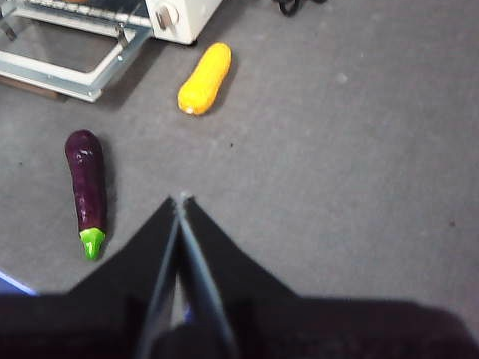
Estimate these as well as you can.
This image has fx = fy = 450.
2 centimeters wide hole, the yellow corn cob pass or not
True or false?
False.
